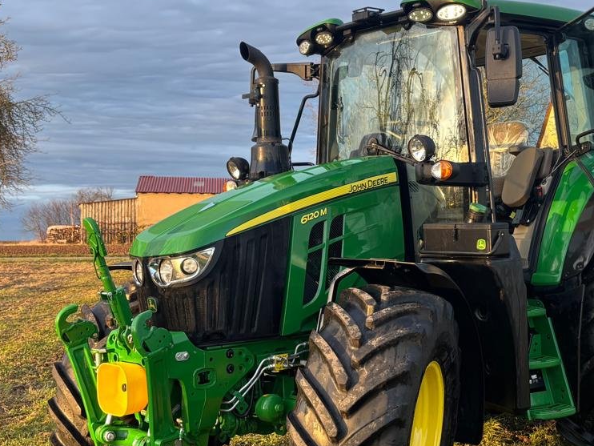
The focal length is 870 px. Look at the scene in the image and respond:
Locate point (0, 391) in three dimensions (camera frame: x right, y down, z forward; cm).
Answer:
(-254, 146, 798)

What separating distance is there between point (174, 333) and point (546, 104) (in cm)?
267

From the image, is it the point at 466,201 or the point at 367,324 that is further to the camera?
the point at 466,201

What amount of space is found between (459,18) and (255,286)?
1.75 m

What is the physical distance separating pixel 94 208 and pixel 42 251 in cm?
947

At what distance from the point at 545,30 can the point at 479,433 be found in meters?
2.41

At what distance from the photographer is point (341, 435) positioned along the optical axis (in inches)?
131

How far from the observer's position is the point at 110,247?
117 feet

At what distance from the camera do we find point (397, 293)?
144 inches

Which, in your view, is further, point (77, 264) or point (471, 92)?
point (77, 264)

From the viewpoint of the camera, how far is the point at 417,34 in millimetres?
4667

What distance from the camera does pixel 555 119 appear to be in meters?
5.05

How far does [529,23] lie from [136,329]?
286 cm

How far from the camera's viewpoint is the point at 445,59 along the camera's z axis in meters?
4.53

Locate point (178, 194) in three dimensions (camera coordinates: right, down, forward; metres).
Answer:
(-6.38, -1.56, 49.15)

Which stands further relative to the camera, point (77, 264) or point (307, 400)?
point (77, 264)

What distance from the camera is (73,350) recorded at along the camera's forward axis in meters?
4.02

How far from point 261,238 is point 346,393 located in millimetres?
901

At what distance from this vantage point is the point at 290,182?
419 centimetres

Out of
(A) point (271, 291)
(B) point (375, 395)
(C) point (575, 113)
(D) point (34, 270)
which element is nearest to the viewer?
(B) point (375, 395)

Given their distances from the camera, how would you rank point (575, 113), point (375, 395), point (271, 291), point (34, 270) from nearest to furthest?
point (375, 395)
point (271, 291)
point (575, 113)
point (34, 270)

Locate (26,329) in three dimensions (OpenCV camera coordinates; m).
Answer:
(-3.51, 1.40, 12.05)

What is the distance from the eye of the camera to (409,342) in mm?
3469
